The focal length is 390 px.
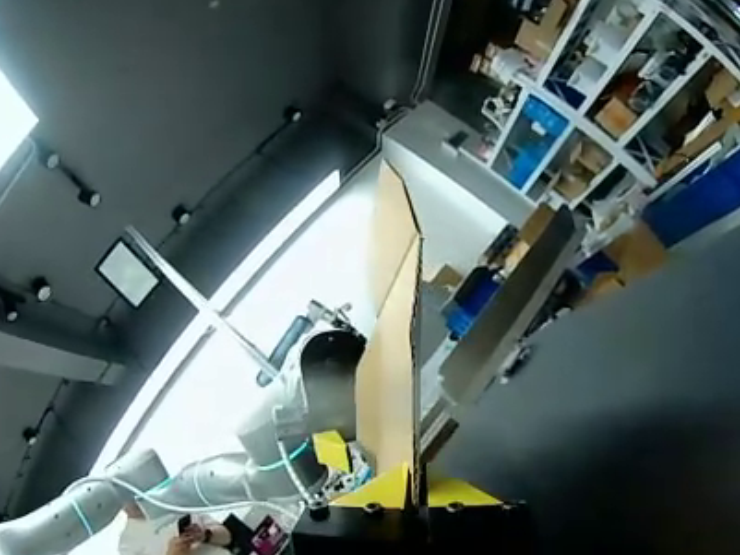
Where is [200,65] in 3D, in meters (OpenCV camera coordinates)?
(-1.277, -1.583, 2.359)

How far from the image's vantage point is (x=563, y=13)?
1.72 m

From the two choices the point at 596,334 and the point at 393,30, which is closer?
the point at 596,334

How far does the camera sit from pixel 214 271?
3.56 meters

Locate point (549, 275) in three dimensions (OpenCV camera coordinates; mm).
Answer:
(1039, -31, 2107)

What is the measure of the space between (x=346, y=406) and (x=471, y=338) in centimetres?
159.5

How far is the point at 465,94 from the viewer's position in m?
3.82

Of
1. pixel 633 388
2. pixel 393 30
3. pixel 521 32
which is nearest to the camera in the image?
pixel 633 388

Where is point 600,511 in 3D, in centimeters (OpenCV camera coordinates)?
(16.1, 16.3, 20.1)

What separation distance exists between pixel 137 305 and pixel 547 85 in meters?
2.90

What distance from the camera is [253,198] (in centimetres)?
379.1

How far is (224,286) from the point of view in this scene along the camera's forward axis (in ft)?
10.81

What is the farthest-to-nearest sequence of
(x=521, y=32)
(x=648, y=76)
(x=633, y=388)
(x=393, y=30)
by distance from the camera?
(x=393, y=30), (x=521, y=32), (x=648, y=76), (x=633, y=388)

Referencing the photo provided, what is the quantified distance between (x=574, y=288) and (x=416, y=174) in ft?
6.90

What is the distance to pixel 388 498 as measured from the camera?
0.09m

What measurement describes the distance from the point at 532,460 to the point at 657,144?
3.08 m

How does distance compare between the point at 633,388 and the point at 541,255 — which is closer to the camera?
the point at 633,388

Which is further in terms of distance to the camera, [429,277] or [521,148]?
[429,277]

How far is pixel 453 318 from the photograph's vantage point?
239.4cm

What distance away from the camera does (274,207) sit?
12.328 ft

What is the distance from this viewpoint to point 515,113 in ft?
9.09

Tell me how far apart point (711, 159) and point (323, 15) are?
10.291 ft

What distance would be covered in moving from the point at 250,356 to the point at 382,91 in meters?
3.41
